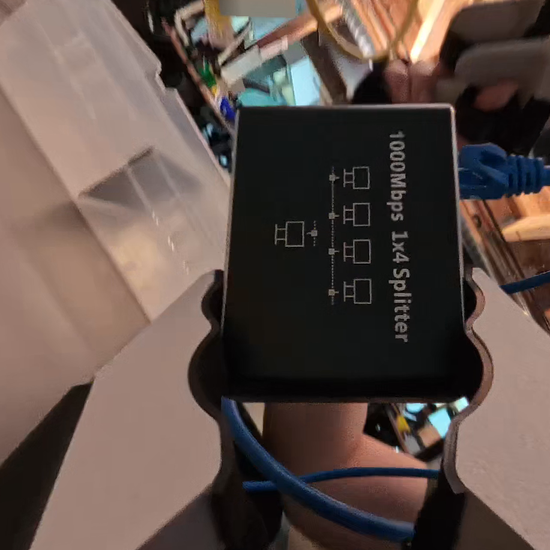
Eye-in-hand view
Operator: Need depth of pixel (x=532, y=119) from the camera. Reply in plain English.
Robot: Approximately 27.1 cm.
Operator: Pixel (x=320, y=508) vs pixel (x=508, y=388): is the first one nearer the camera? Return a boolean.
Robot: false
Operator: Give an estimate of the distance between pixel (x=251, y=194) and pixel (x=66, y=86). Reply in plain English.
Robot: Roughly 35.1 cm.
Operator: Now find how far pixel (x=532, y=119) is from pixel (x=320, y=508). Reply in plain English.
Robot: Just about 25.1 cm.
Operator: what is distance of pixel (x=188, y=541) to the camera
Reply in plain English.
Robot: About 6.8 cm from the camera.
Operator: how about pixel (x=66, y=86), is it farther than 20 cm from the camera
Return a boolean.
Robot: true
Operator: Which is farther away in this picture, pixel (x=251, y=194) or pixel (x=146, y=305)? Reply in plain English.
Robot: Pixel (x=146, y=305), it's more distant.
